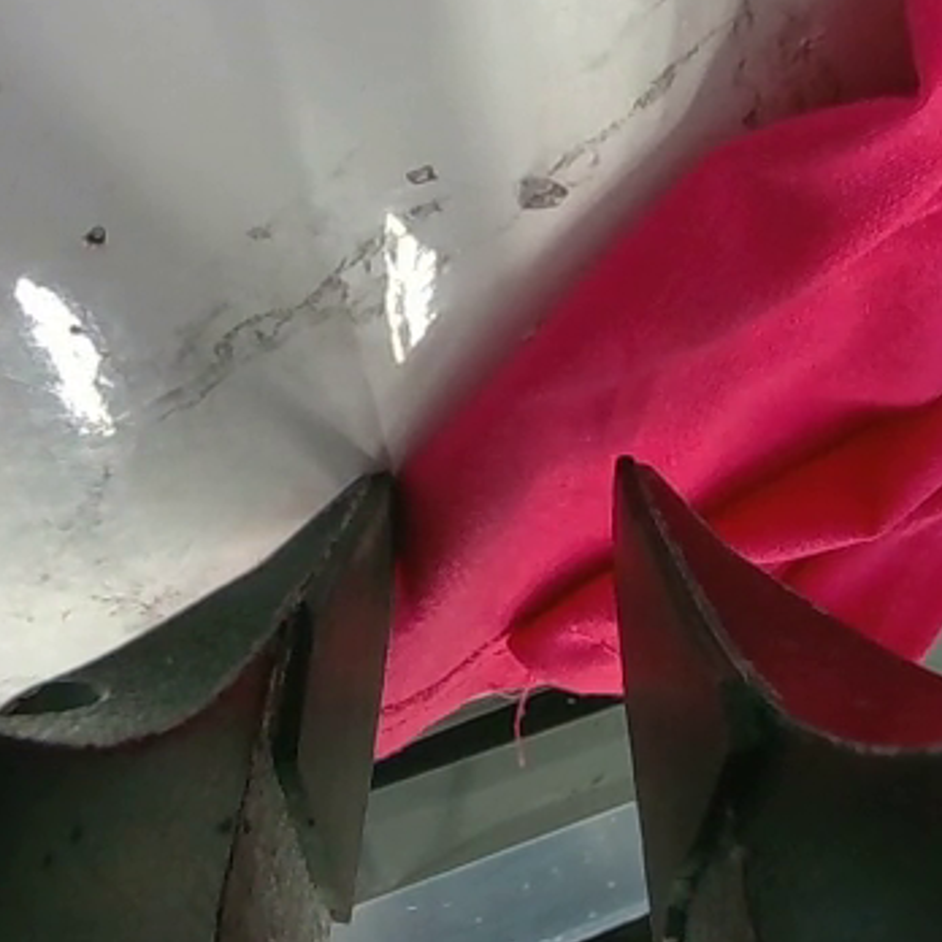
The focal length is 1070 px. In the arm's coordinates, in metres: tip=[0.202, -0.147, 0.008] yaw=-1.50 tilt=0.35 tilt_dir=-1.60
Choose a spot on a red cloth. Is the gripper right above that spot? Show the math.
Red cloth: pixel (905, 318)
Going straight down, the gripper lands at: (496, 483)
Gap right in the image ≈ 0.057 m
Gap up in the image ≈ 0.019 m
Image right, in the arm's axes = (cos(yaw), sin(yaw)) = (cos(-1.50), sin(-1.50)) = (0.071, -0.997)
Image up, in the arm's axes = (-sin(yaw), cos(yaw)) = (0.997, 0.071)
Move = gap right · image right + gap up · image up = 0.057 · (0.071, -0.997) + 0.019 · (0.997, 0.071) = (0.023, -0.055) m
New position = tip + move = (0.202, -0.147) + (0.023, -0.055) = (0.225, -0.202) m
Length of the move = √(0.023² + (-0.055)²) = 0.060 m
Lined up (within 0.02 m)? 0.060 ≥ 0.02, so no
